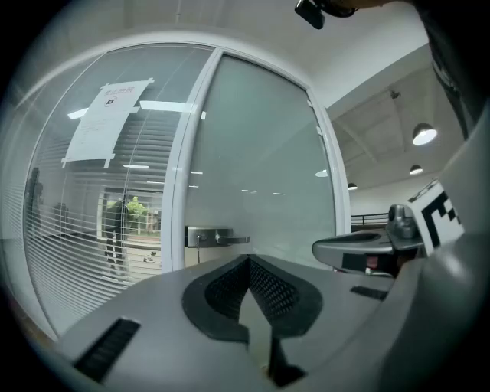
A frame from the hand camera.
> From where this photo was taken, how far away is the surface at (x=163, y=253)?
28 cm
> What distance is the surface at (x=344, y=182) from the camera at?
58 cm
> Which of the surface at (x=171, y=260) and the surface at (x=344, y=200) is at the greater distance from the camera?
the surface at (x=344, y=200)
